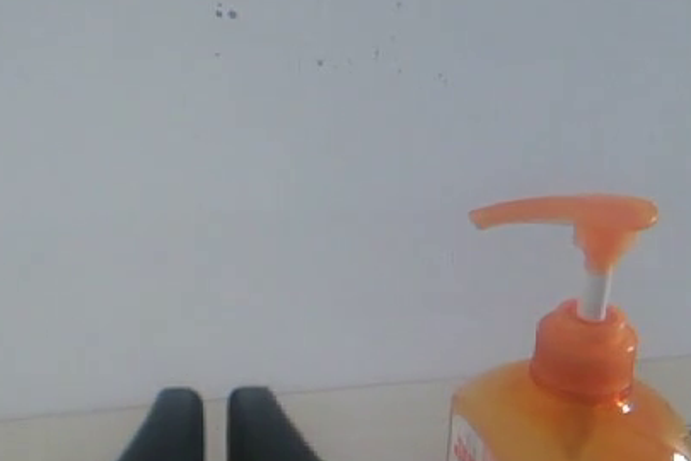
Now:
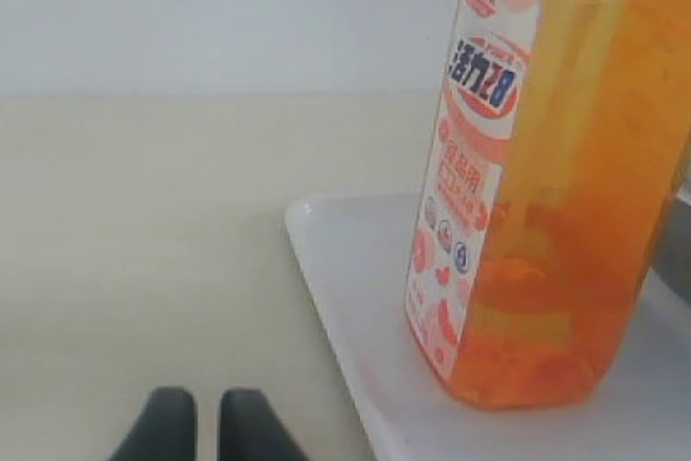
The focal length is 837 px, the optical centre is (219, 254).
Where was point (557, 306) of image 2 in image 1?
out of view
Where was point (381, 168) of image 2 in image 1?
out of view
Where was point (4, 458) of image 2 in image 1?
out of view
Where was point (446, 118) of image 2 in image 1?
out of view
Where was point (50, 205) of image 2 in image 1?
out of view
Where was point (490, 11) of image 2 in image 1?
out of view
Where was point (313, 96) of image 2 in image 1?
[325, 393]
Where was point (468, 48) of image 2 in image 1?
out of view
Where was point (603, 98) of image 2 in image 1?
out of view
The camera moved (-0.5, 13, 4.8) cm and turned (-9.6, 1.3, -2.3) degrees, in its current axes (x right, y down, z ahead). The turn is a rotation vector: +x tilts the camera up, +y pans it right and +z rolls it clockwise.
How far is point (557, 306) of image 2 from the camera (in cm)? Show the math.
In image 1: out of view, so can't triangulate
Depth ≈ 35.4 cm
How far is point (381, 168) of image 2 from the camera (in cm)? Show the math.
In image 1: out of view, so can't triangulate
Depth ≈ 58.8 cm
